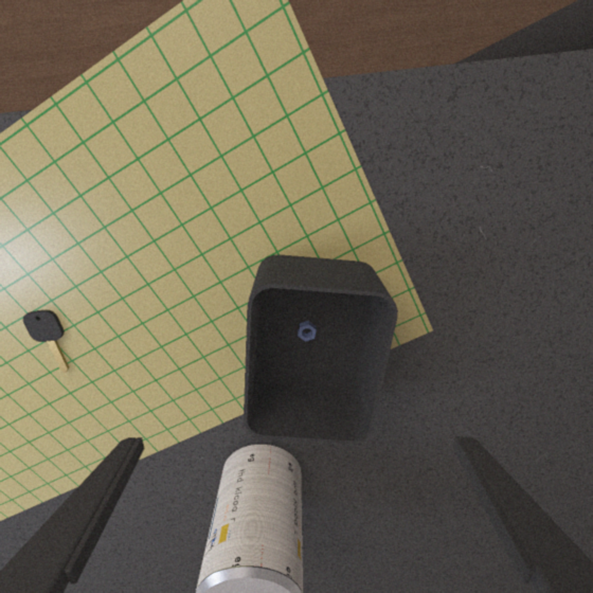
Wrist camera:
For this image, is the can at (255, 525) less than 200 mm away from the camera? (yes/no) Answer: No
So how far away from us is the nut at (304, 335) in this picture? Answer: 272 mm
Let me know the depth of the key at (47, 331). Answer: 274 mm
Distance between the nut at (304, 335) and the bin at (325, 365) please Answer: 36 mm
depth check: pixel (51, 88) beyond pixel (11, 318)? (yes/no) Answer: Yes
